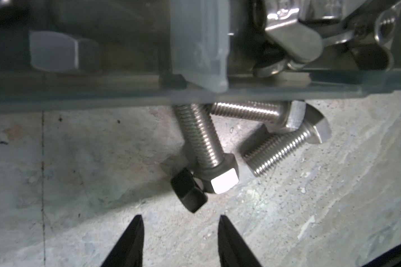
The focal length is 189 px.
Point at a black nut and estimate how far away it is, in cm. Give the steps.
Pixel: (189, 190)
Edges: (177, 198), (197, 185)
Span in pixels = √((197 − 177)² + (198 − 185)²) = 24 px
True span ≈ 1.2 cm
Depth = focal length × true span ÷ span in pixels = 189 × 1.2 ÷ 24 = 9.4 cm
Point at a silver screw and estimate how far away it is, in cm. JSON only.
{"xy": [202, 141], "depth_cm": 9.7}
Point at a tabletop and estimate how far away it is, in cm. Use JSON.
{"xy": [3, 190], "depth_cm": 9.2}
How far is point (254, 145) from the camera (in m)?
0.12
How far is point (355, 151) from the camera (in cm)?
15.3
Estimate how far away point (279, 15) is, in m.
0.09
